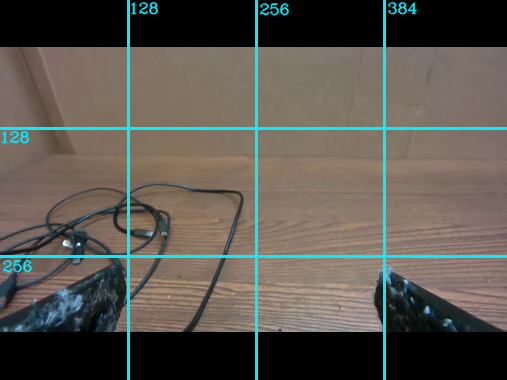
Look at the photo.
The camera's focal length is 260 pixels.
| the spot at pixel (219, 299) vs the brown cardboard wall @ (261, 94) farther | The brown cardboard wall @ (261, 94). |
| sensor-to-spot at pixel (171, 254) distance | 33.9 centimetres. |
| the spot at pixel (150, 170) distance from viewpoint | 55.9 centimetres. |
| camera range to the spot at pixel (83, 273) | 31.3 centimetres. |
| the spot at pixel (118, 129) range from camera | 60.9 centimetres. |
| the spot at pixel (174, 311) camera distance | 26.8 centimetres. |
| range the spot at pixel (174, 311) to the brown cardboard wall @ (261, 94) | 45.0 centimetres. |
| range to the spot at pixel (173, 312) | 26.8 centimetres. |
